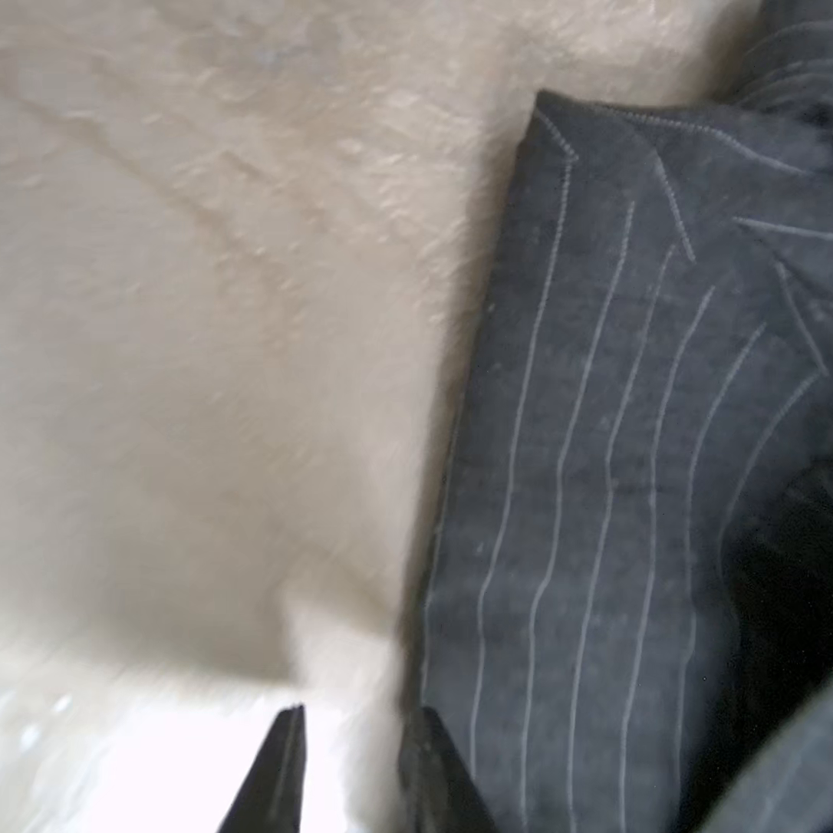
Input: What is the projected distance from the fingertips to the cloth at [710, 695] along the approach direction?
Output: I'd say 1.8cm.
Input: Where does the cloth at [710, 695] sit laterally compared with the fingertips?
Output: My estimate is 8.1cm right.
